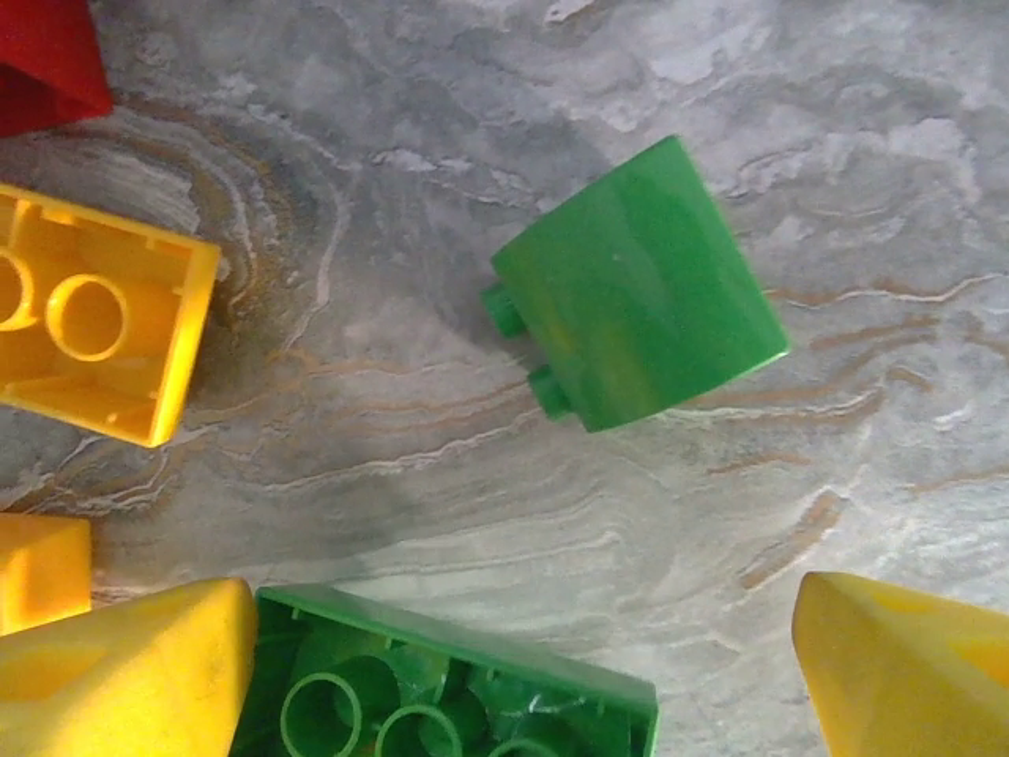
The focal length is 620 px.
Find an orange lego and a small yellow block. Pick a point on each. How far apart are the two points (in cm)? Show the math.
Orange lego: at (103, 292), depth ≈ 9.4 cm
Small yellow block: at (43, 551), depth ≈ 10.2 cm
Gap in the image plane ≈ 4.5 cm
Depth gap = 10.2 - 9.4 = 0.8 cm
Straight-line distance = √(gap in the image plane² + depth gap²) = √(4.5² + 0.8²) = 4.6 cm
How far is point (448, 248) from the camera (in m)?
0.110
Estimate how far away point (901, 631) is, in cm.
7.0
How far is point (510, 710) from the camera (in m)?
0.093
